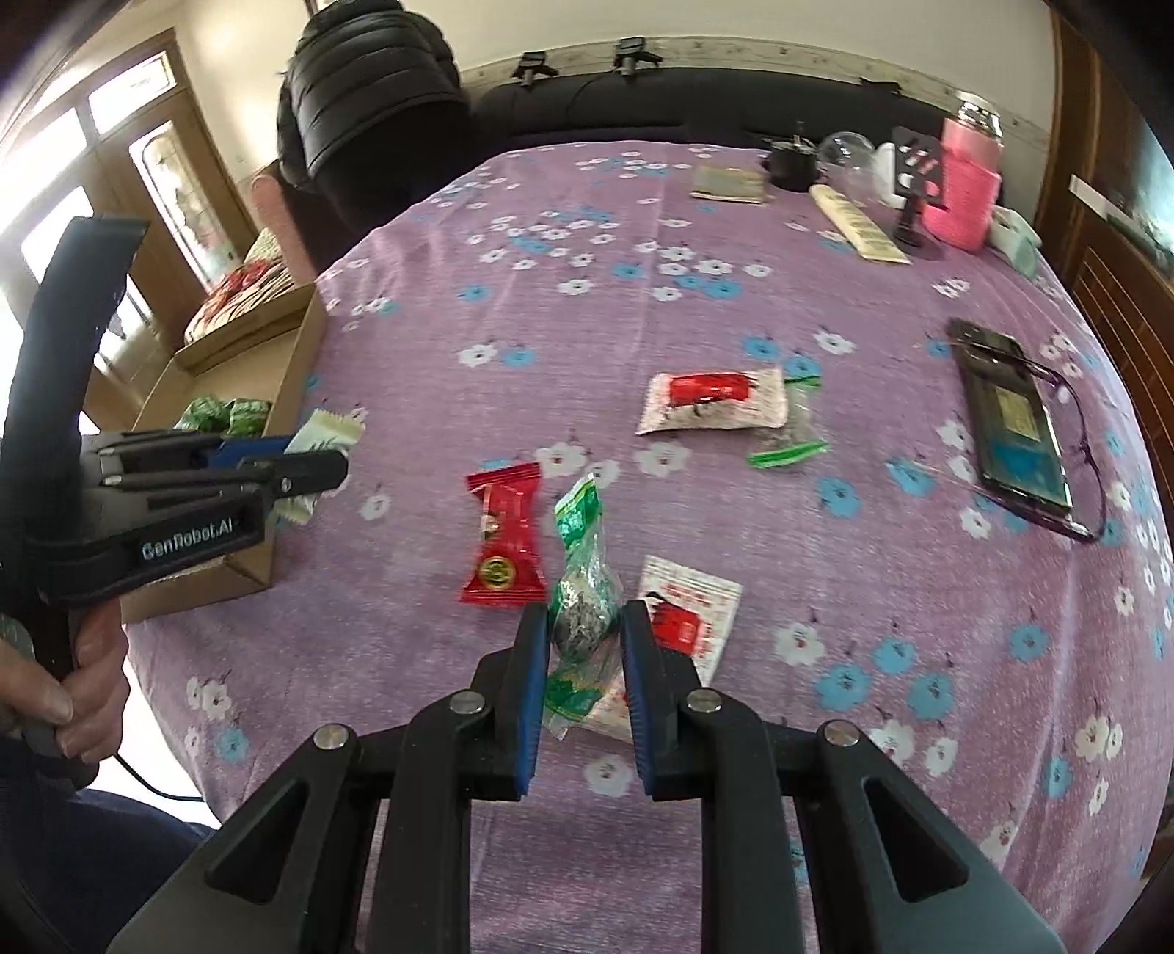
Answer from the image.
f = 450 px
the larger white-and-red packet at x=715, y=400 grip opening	3 cm
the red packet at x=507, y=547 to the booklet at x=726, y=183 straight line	47 cm
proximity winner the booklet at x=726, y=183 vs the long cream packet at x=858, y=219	the long cream packet
